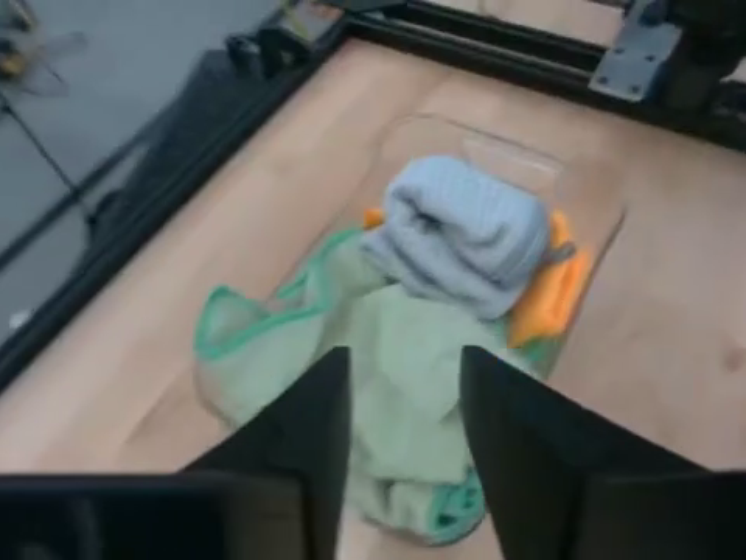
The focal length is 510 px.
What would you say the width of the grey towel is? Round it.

0.10 meters, roughly.

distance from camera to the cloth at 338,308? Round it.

The camera is 0.30 meters from the cloth at 338,308.

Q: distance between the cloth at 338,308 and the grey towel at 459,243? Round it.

Roughly 0.08 meters.

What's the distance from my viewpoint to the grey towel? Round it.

Somewhere near 0.29 meters.

